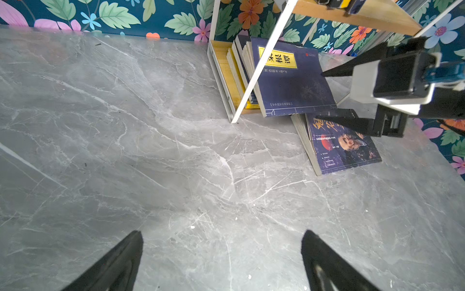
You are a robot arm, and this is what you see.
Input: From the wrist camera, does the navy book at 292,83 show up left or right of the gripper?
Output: right
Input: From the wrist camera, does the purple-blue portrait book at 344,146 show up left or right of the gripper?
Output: right
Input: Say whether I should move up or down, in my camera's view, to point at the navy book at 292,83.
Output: up
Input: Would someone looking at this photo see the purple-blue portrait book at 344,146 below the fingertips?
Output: no
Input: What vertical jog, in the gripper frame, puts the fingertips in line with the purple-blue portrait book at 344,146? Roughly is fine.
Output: 8 centimeters down
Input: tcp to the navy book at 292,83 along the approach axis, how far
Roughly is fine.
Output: roughly 27 centimeters
